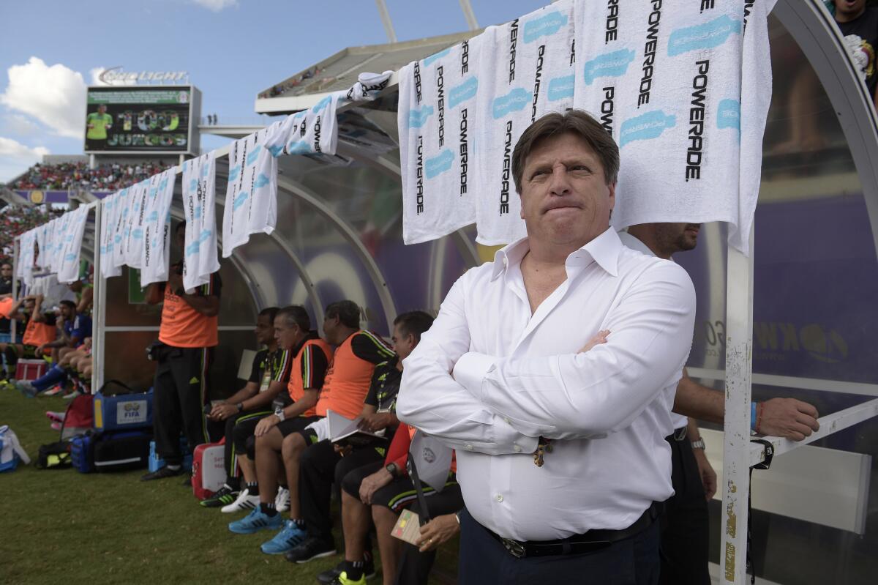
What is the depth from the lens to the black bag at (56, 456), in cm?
629.7
